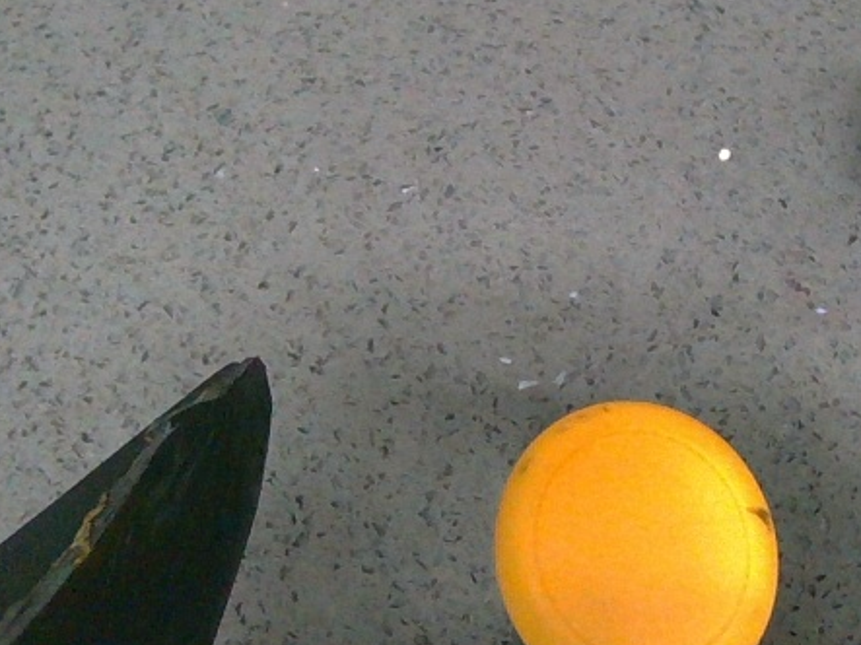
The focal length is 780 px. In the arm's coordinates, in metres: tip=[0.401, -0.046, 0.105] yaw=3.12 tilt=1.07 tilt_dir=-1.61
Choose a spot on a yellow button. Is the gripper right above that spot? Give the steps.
Yellow button: at (640, 533)
Going straight down, the gripper lands at: (565, 395)
Gap right in the picture: about 0.008 m
Gap up in the picture: about -0.019 m
Picture right, in the arm's axes = (cos(yaw), sin(yaw)) = (cos(3.12), sin(3.12)) = (-1.000, 0.022)
Picture up, in the arm's axes = (-sin(yaw), cos(yaw)) = (-0.022, -1.000)
Move = gap right * picture right + gap up * picture up = 0.008 * (-1.000, 0.022) + (-0.019) * (-0.022, -1.000) = (-0.008, 0.019) m
New position = tip + move = (0.401, -0.046) + (-0.008, 0.019) = (0.393, -0.027) m
Distance to move = sqrt((-0.008)^2 + 0.019^2) = 0.021 m
Lined up (within 0.02 m)? 0.021 >= 0.02, so no
